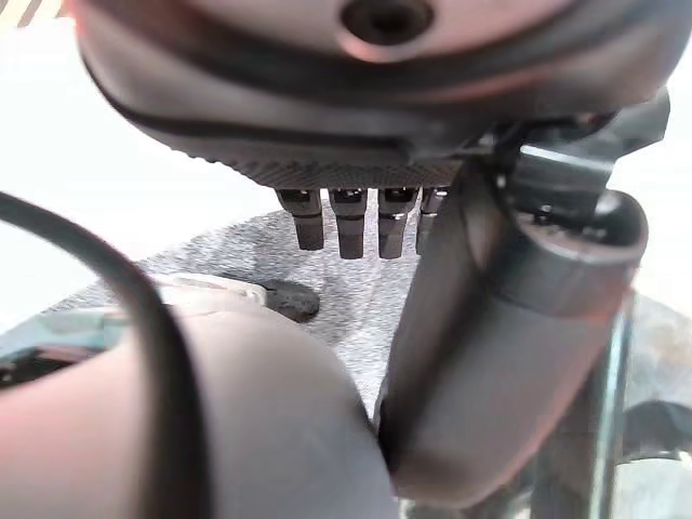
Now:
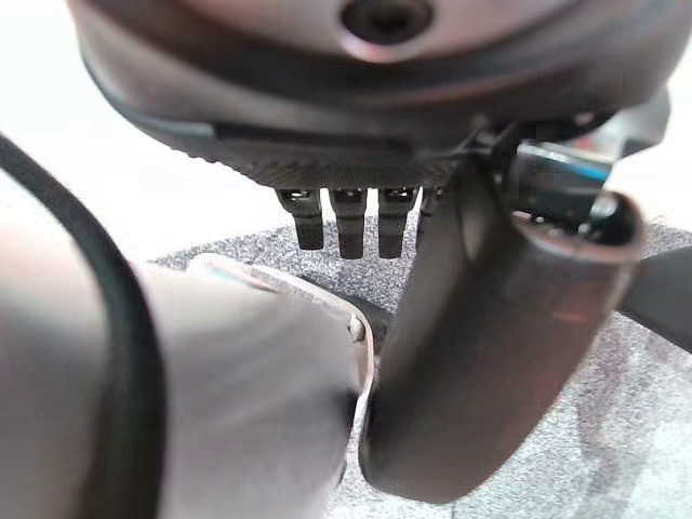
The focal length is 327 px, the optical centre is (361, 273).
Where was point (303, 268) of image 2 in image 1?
[223, 267]
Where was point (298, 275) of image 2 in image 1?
[221, 273]
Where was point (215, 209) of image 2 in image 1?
[129, 232]
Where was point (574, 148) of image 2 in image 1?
moved
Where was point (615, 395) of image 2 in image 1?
hidden
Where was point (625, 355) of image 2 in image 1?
hidden
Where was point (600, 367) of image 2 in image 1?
hidden
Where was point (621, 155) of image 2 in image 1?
on the gripper
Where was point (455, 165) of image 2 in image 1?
on the gripper
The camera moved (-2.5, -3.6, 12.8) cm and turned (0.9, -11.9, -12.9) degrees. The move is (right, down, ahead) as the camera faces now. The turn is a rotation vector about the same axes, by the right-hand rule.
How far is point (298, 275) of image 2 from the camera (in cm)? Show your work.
Same point in image 1: (221, 273)
Lens distortion: small
Without the rotation = (221, 273) rotated by (-0.9, 11.9, 12.9) degrees = (298, 256)
Parallax in y = 256 - 275 = -19 px
Pixels from centre = 256 - 273 = -17 px
Depth = (focal length · move down - pixels from centre · move ahead) / parallax = (327 · (-3.6) - (-17) · 12.8) / (-19) = (-1177.2 - (-217.6)) / (-19) = -959.6 / (-19) = 50.5 cm
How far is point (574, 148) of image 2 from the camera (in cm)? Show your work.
Same point in image 1: it moved, so can't triangulate
Depth by eye ≈ 5.3 cm
